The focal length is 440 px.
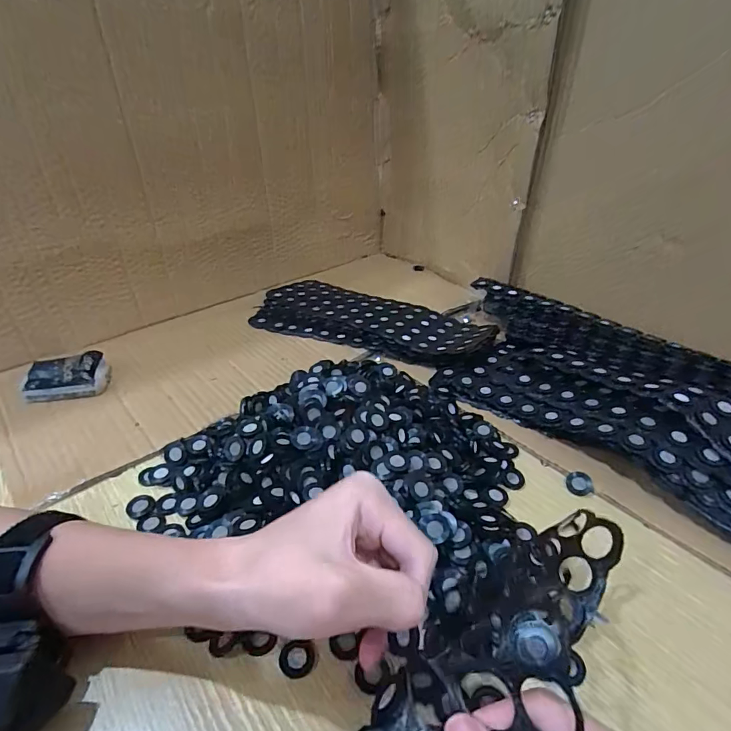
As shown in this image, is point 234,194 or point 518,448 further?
point 234,194

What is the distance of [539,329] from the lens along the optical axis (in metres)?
0.496

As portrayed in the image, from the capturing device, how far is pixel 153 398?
0.428m

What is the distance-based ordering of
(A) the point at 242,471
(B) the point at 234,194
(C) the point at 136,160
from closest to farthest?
(A) the point at 242,471, (C) the point at 136,160, (B) the point at 234,194

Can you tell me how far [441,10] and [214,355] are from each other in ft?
1.827

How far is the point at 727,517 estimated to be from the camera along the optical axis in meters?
0.305

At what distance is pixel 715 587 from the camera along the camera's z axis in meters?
0.282

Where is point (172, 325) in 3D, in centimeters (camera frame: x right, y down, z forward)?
(-24.7, -5.1, 56.1)

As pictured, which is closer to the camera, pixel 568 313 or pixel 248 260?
pixel 568 313

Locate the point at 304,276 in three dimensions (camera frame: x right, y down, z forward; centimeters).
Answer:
(-9.5, -13.9, 68.0)

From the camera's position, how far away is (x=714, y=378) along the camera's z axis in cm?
37.1

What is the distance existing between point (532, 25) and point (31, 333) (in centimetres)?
64.0

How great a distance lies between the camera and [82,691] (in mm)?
227

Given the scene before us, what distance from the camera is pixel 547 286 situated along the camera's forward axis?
557 millimetres

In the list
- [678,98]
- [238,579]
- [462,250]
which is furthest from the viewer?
[462,250]

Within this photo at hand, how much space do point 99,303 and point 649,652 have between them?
597mm

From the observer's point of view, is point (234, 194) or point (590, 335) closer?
point (590, 335)

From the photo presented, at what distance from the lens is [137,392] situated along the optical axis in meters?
0.436

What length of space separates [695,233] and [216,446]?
0.510 metres

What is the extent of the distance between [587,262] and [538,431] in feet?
0.813

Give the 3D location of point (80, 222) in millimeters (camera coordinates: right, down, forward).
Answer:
(-311, -156, 477)

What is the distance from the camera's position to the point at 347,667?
0.775 ft

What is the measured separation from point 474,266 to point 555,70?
25.1cm
